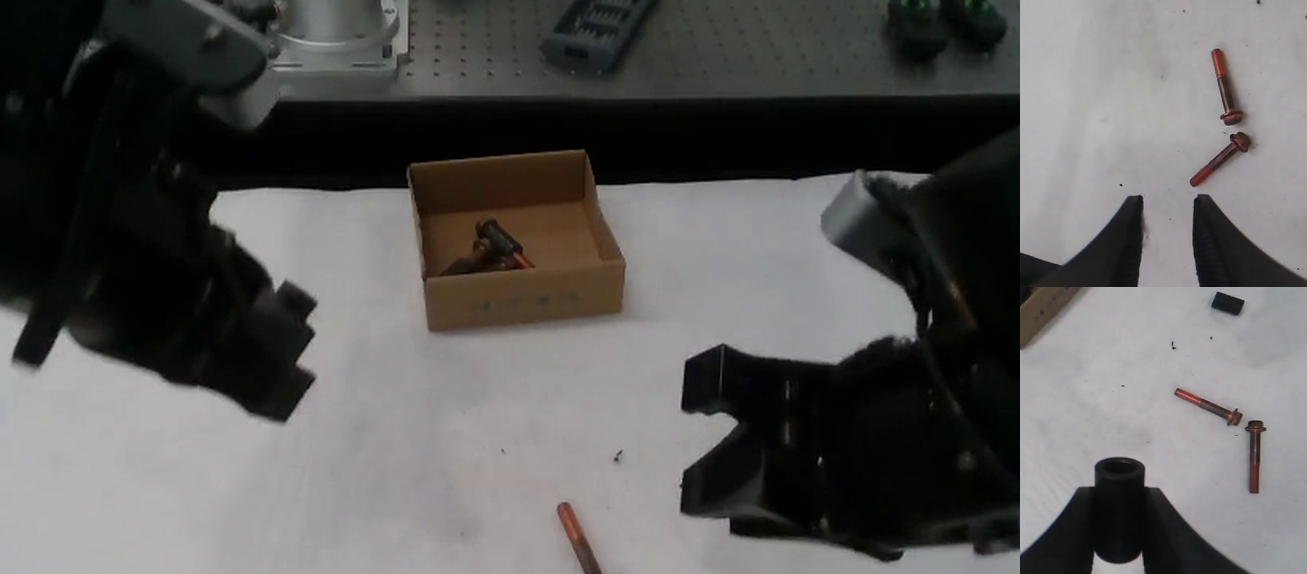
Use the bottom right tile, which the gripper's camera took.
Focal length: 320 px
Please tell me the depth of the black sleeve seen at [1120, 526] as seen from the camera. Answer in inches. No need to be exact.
4 in
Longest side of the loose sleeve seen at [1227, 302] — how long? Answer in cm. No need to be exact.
3 cm
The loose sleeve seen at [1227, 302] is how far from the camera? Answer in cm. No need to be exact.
37 cm
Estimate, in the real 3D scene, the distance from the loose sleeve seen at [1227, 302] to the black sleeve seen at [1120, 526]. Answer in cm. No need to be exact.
34 cm
